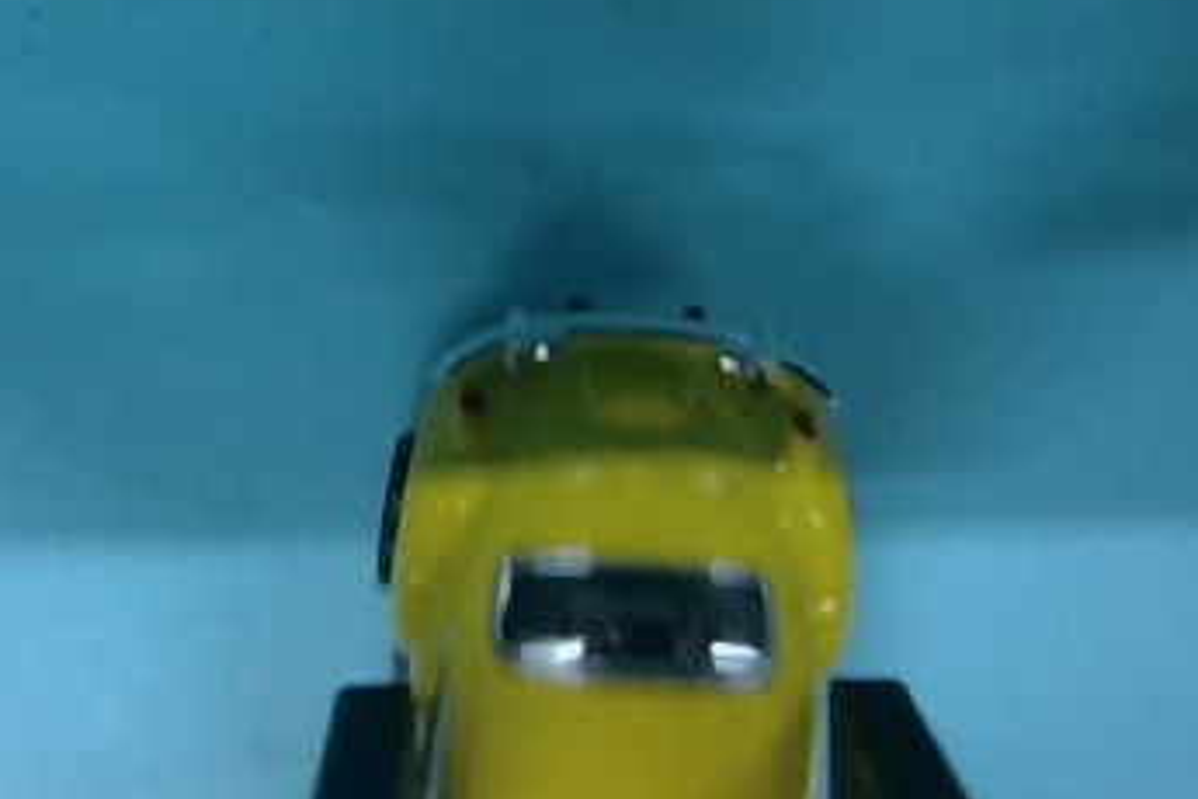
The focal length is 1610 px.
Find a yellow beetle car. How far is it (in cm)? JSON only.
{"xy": [612, 550], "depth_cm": 14.8}
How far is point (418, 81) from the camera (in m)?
0.17
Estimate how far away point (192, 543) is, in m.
0.18
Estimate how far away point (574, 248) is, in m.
0.18
